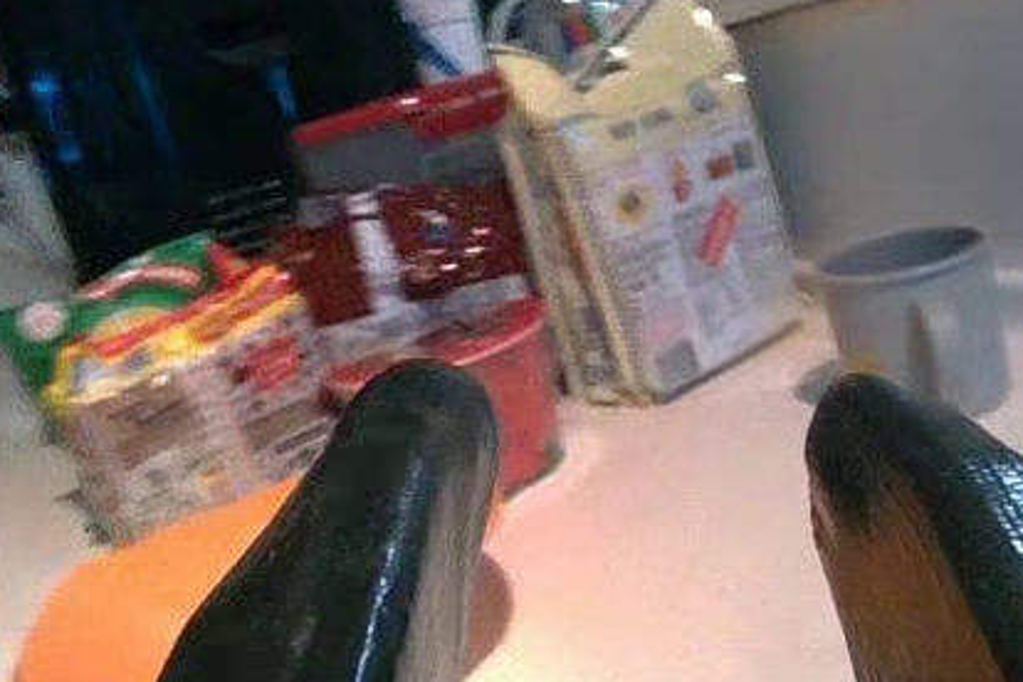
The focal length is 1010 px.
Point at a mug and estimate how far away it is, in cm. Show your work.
Position in the image: (910, 315)
Edge pixels: (839, 354), (1002, 305)
Size in the image = √((1002 - 839)² + (354 - 305)²) = 170 px
Physical size ≈ 7.6 cm
Distance = focal length · physical size / size in the image = 1010 · 7.6 / 170 = 45.2 cm
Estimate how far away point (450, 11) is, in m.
0.774
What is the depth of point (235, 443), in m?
0.556
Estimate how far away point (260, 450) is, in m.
0.565
